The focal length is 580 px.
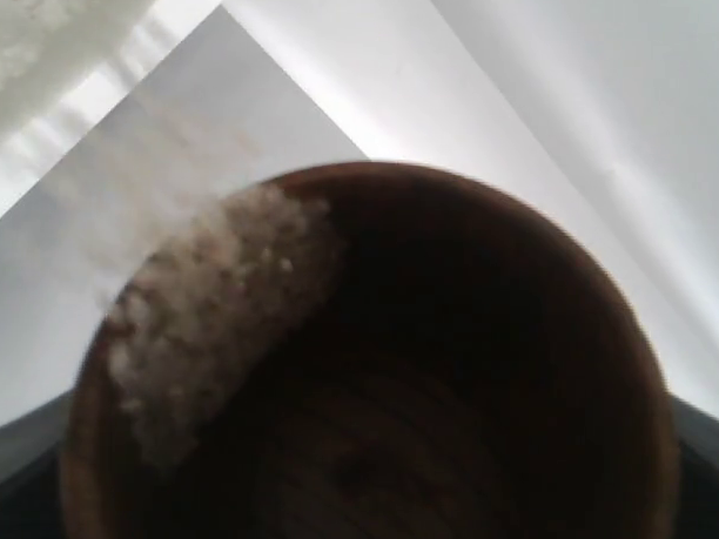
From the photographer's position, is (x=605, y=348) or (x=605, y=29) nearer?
(x=605, y=348)

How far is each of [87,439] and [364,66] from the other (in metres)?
0.25

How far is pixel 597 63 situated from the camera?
29.8cm

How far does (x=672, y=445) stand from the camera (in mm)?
71

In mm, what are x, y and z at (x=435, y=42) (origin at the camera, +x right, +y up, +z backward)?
(38, 114, -286)

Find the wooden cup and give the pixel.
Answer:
[371,374]

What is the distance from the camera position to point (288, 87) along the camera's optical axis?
0.30 m

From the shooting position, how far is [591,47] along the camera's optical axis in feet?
0.98

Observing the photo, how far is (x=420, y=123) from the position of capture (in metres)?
0.29

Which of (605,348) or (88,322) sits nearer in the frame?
(605,348)

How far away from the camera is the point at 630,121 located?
301mm

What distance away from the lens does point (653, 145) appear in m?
0.30

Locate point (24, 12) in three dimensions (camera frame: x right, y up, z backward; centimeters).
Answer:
(-6.1, 4.7, -10.4)

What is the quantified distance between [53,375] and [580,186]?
1.014ft

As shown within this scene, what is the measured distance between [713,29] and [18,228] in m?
0.39

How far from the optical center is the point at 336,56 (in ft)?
0.94

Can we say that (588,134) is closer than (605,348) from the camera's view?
No
